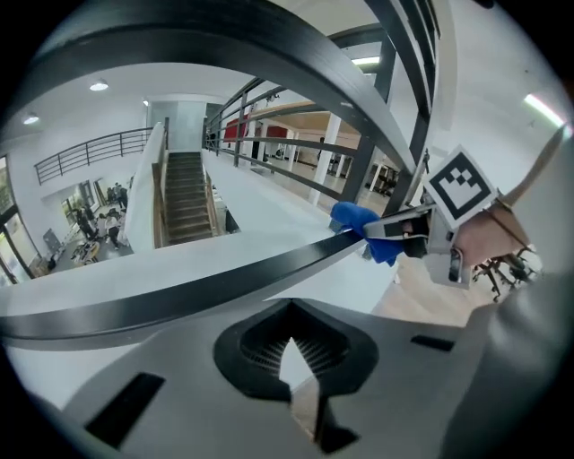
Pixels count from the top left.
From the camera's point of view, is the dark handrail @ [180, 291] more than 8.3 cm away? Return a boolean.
True
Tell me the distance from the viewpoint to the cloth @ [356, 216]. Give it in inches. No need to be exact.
9 in.
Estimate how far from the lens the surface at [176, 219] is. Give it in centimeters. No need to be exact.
299 cm.
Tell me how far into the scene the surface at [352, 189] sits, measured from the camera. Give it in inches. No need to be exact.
18 in.
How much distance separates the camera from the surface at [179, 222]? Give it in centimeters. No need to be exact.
301 cm.
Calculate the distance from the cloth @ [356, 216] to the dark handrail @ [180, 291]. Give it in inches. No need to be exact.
13 in.
